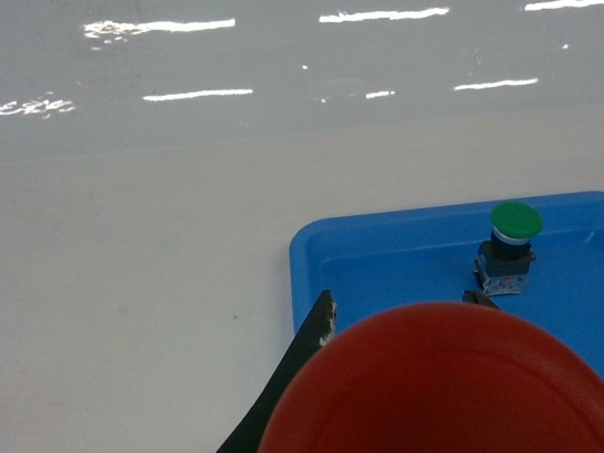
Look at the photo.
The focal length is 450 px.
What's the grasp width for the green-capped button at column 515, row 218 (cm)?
approx. 3.8 cm
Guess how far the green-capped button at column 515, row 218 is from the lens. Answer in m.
approx. 0.330 m
